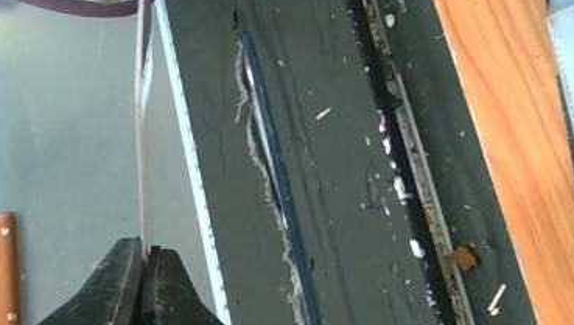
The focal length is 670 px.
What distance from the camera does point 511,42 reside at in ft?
0.770

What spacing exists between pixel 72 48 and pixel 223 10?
0.188 m

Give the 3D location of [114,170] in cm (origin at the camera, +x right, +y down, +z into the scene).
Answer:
(-11.4, 0.5, 43.0)

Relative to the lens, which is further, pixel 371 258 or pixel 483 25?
pixel 371 258

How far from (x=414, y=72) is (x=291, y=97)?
6.1cm

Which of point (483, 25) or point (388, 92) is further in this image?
point (388, 92)

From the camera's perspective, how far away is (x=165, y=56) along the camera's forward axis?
384 mm

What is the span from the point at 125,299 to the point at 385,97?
0.191m

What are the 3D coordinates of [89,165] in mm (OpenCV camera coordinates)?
(-140, 2, 459)

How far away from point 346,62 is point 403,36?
0.085ft

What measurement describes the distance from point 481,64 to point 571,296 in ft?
0.264

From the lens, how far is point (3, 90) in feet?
1.929

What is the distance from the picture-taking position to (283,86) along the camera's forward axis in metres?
0.314

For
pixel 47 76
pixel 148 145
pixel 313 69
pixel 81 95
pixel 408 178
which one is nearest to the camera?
pixel 408 178

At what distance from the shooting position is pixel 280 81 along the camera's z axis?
12.40 inches

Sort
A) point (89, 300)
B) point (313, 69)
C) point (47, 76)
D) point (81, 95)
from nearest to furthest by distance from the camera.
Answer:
point (89, 300)
point (313, 69)
point (81, 95)
point (47, 76)

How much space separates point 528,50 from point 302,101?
0.335 feet

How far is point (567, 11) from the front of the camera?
21.0 centimetres

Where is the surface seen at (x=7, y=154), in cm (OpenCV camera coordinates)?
(-25.7, -0.8, 58.2)

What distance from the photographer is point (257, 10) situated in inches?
12.83

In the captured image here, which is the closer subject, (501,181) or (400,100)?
(501,181)

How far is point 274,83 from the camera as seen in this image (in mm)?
318

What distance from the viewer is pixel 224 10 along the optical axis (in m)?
0.341
